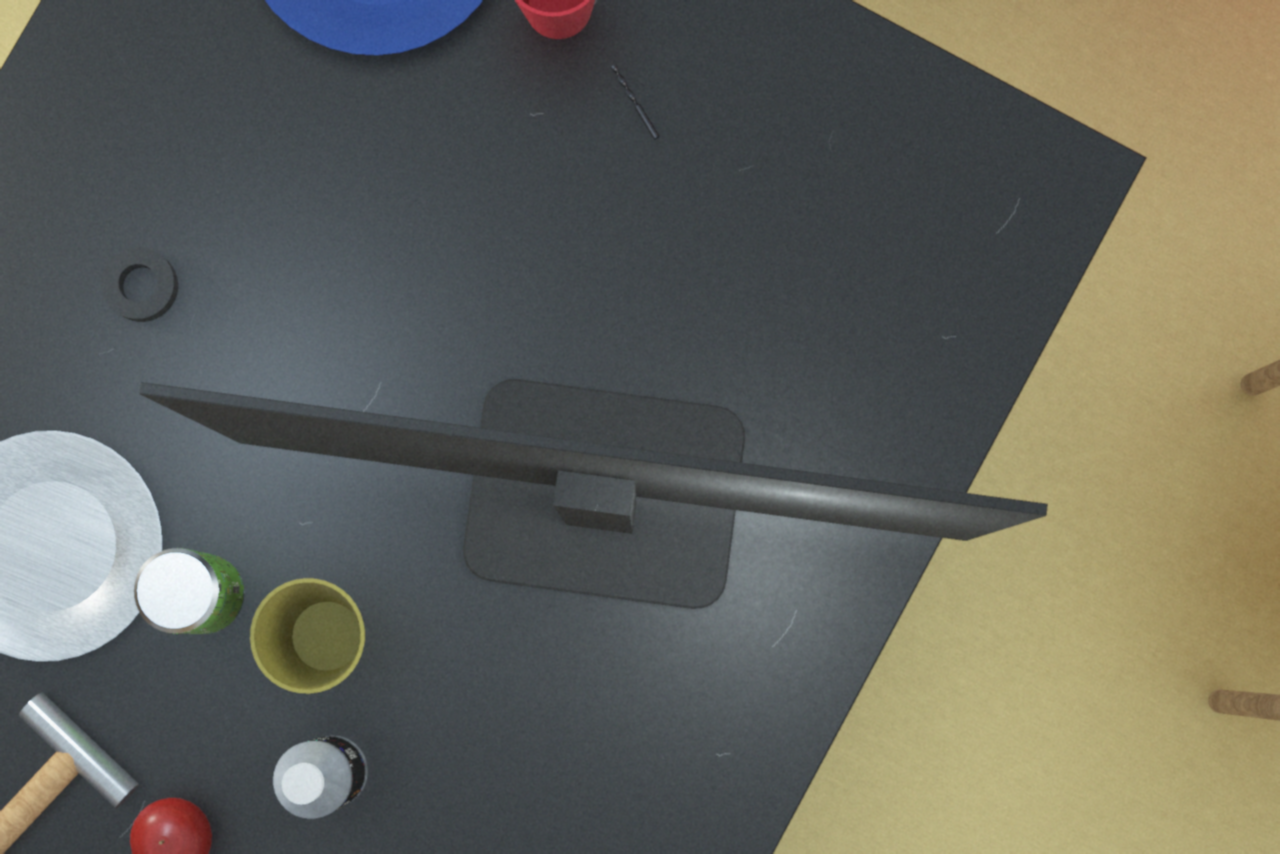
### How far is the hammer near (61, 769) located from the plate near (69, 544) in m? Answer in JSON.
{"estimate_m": 0.19}

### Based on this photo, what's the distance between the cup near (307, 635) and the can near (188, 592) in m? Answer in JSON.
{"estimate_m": 0.14}

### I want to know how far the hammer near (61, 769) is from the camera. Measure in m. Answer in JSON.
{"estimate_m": 1.83}

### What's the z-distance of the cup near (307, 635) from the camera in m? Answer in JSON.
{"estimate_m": 1.86}

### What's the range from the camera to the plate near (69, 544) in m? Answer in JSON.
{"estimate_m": 1.87}

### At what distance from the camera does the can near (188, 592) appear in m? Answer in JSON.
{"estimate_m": 1.74}

